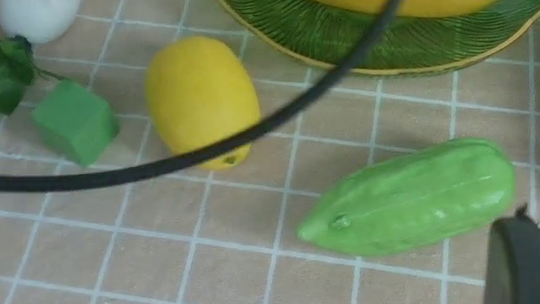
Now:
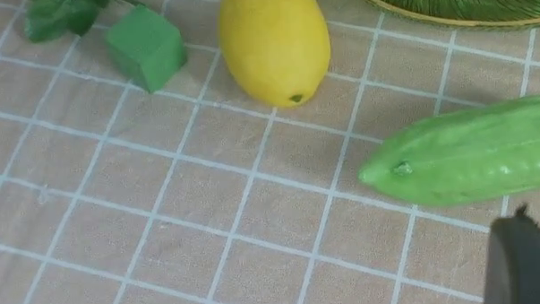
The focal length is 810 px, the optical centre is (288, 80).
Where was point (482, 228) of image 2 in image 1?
[426, 273]
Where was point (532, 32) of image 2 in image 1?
[454, 75]
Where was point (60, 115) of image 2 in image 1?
out of view
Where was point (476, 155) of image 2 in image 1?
[411, 202]
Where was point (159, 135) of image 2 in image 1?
[97, 210]
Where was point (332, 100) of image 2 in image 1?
[267, 158]
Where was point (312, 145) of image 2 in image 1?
[251, 205]
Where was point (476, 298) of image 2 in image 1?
out of view
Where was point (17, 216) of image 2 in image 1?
out of view
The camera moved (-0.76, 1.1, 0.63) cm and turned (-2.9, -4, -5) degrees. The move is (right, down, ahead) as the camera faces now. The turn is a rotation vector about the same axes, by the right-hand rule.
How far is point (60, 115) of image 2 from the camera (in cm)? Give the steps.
In image 1: out of view, so can't triangulate
Depth ≈ 51.5 cm
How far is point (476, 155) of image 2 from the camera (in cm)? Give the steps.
In image 1: (411, 202)
Lens distortion: small
Corrected for the turn = (411, 202) rotated by (2.9, 4, 5) degrees = (459, 174)
Parallax in y = 174 - 155 = 19 px
Pixels from centre = 174 - 80 = 94 px
Depth = (focal length × move down - pixels from centre × move ahead) / parallax = (810 × 1.1 - 94 × 0.63) / 19 = (891 - 59.22) / 19 = 831.78 / 19 = 43.8 cm
